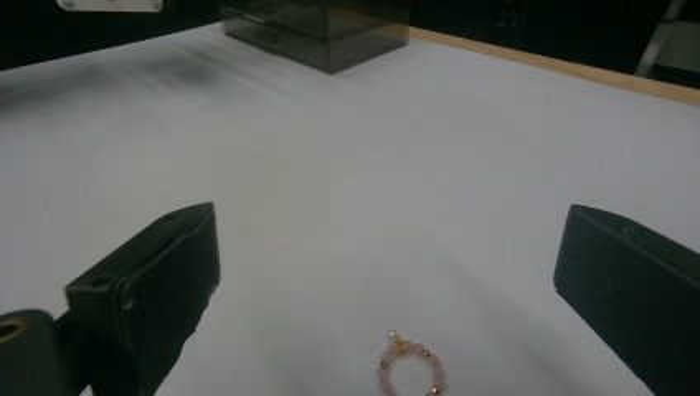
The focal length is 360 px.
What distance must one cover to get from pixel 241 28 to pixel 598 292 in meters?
0.504

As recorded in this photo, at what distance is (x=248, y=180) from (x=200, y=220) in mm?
173

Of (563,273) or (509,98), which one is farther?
(509,98)

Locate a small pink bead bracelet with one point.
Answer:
[408,370]

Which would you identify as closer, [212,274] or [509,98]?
[212,274]

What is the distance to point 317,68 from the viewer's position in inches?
15.56

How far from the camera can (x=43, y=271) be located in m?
0.195

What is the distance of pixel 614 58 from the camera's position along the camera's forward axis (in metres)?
1.420

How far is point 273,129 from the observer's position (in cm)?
30.1

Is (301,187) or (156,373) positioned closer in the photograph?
(156,373)

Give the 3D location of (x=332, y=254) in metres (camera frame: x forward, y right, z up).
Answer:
(0.195, -0.009, -0.031)

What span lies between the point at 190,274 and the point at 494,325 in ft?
0.446

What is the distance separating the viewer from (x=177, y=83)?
0.386 metres

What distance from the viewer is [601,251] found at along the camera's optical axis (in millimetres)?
76

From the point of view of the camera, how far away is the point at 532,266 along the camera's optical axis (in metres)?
0.183

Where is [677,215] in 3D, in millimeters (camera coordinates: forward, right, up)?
(207, 191, -10)

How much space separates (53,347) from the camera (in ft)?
0.170

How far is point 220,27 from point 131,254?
57.1 cm
